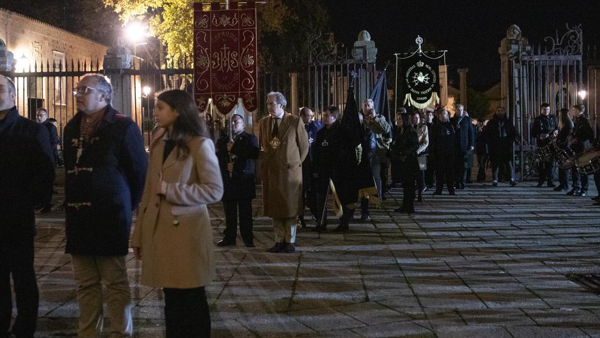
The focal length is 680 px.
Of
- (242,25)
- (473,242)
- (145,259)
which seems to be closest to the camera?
(145,259)

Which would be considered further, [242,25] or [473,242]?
[242,25]

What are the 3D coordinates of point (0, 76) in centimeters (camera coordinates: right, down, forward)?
(-217, -67, 485)

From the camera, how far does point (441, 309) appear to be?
564 cm

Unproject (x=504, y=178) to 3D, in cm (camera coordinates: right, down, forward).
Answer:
(523, 23, 1778)

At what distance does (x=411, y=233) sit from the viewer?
9617mm

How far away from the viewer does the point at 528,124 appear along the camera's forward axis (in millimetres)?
16733

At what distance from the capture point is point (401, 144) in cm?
1231

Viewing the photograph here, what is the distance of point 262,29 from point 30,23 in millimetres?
9411

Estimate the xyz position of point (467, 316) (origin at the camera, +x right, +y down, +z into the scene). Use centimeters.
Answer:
(130, 115, 542)

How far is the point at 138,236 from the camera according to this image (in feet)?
14.2

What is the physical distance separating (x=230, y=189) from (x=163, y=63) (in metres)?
21.8

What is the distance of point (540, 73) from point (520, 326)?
41.7 ft

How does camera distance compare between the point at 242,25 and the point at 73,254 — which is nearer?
the point at 73,254

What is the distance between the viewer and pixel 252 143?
8.65 metres

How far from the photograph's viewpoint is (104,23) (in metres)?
33.7

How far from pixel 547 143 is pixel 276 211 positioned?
30.1 feet

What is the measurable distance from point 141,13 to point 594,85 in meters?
16.2

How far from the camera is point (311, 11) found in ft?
147

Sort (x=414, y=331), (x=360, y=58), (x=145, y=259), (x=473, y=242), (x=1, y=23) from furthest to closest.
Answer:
(x=1, y=23)
(x=360, y=58)
(x=473, y=242)
(x=414, y=331)
(x=145, y=259)

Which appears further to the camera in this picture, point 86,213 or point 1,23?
point 1,23

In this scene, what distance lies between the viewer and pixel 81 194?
4.41 metres

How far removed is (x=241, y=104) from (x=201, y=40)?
1.34 m
